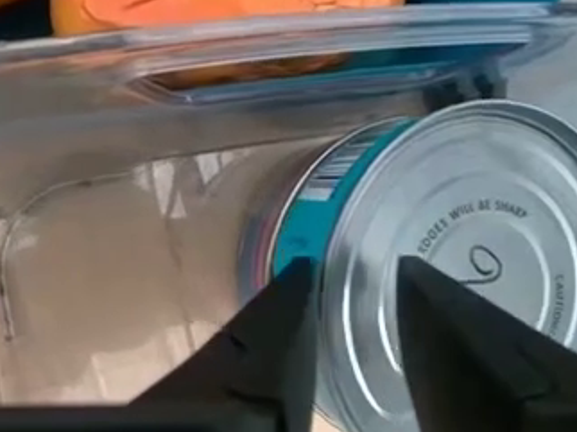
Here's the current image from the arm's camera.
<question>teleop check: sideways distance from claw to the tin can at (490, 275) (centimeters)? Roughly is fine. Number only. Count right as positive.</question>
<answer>3</answer>
